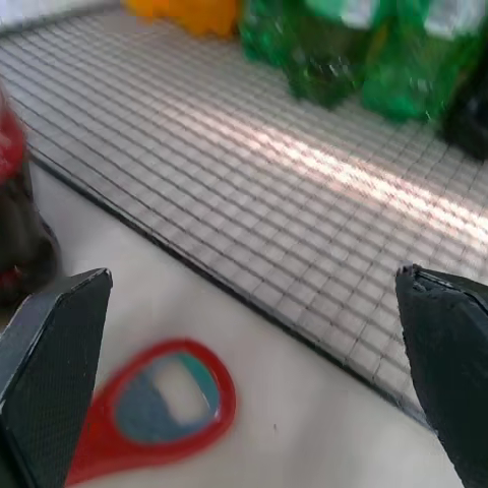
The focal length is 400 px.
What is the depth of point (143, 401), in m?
0.157
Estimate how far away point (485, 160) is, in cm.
30.5
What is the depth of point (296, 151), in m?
0.285
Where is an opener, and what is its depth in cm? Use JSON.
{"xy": [159, 404], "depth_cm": 15.7}
